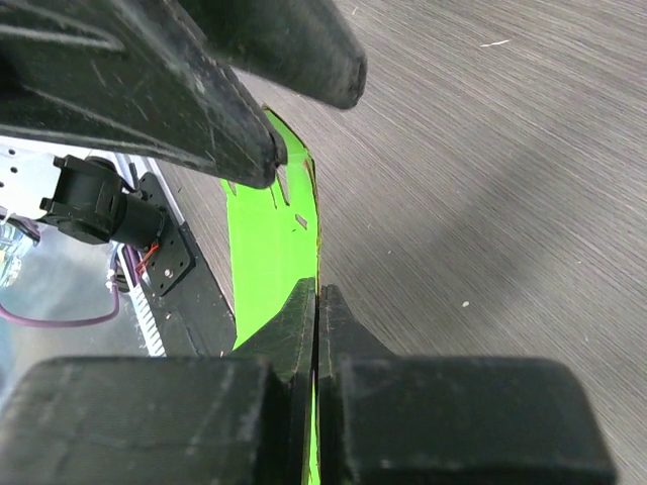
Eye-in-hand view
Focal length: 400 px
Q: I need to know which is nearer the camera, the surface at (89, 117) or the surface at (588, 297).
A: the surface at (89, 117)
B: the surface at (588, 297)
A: A
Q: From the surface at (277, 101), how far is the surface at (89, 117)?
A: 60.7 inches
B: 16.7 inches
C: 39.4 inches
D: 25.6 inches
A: B
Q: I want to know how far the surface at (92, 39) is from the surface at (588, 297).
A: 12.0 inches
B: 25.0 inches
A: A
